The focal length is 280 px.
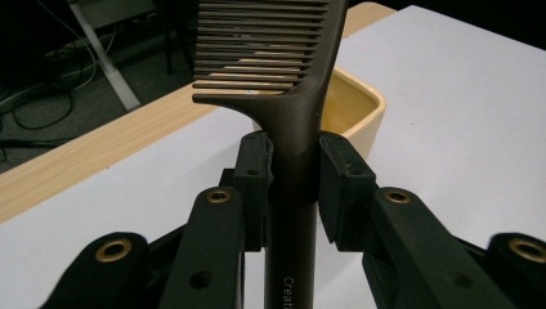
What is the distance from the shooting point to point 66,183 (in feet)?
1.067

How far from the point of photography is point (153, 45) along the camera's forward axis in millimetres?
1675

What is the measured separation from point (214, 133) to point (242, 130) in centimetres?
3.4

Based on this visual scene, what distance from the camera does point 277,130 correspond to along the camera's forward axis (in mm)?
98

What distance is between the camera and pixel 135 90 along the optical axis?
1.421 m

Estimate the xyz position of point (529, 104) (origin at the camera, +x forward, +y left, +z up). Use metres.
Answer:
(0.355, -0.328, 0.064)

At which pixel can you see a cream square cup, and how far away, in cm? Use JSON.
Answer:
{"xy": [350, 107], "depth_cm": 24.0}

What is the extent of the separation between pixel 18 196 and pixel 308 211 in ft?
1.225

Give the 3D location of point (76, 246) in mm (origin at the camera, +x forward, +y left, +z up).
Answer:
(255, 181, -85)

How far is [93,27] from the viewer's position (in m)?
1.297

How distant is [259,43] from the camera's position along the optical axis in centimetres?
9.7

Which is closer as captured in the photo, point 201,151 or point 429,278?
point 429,278

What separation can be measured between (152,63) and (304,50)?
168.7 centimetres

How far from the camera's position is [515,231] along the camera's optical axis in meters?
0.253

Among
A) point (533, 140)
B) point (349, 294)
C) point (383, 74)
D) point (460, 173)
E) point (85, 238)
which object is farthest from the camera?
point (383, 74)

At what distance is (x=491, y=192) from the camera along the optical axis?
278mm

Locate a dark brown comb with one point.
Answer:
[292, 97]

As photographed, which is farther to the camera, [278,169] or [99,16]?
[99,16]

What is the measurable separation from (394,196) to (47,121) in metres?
1.667
